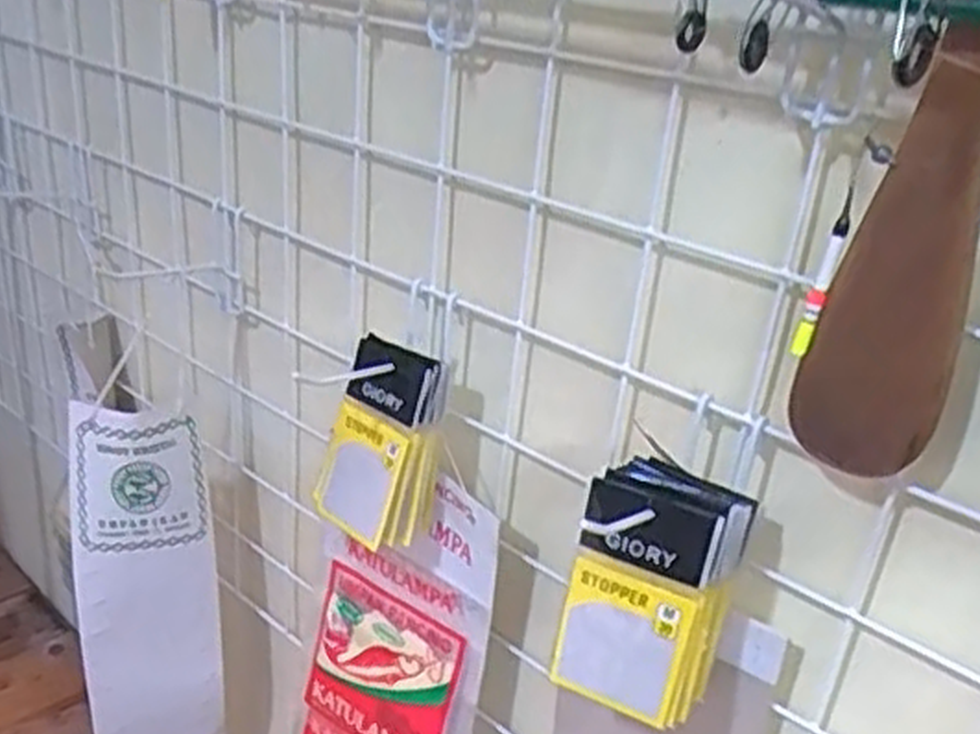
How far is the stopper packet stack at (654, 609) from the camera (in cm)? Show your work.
Opposite edges: (678, 466), (609, 709)
Actual size: about 10.3 cm
Apparent size = sqrt((678 - 609)^2 + (709 - 466)^2) = 253 px
Focal length: about 1040 px
Depth = focal length * actual size / apparent size = 1040 * 10.3 / 253 = 42.3 cm
